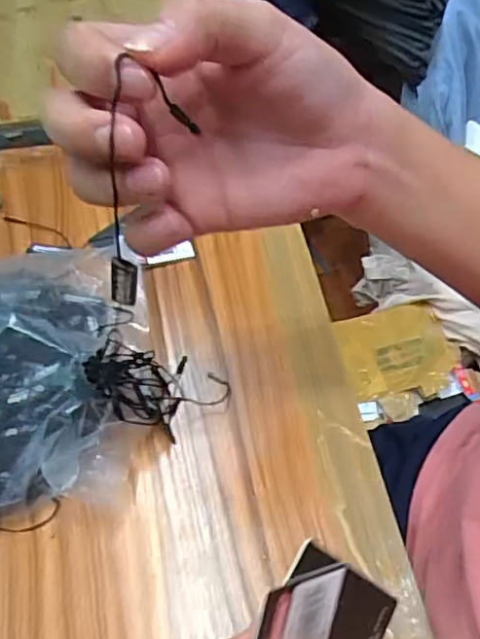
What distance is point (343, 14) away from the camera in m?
1.387

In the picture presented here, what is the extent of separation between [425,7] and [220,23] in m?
1.380

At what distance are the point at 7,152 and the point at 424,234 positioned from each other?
1.242ft

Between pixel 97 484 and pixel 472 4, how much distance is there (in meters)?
0.885

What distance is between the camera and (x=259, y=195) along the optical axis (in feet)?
0.801

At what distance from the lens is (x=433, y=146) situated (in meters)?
0.270

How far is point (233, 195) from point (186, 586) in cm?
20.9

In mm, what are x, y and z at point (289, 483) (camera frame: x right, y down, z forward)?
(31, 101, 349)

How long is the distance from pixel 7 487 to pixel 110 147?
0.711 ft

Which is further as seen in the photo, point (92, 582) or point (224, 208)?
point (92, 582)

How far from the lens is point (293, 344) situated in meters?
0.399

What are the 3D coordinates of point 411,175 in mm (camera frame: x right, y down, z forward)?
(76, -61, 259)

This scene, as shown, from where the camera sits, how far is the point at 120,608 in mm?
318

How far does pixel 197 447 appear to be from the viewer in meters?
0.366

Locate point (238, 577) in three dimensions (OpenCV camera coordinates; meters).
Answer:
(0.000, 0.143, 0.316)

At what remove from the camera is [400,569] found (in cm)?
31.8

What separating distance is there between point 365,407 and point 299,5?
74.5cm

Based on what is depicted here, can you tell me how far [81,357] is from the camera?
13.07 inches

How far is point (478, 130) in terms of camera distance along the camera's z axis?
3.295 feet
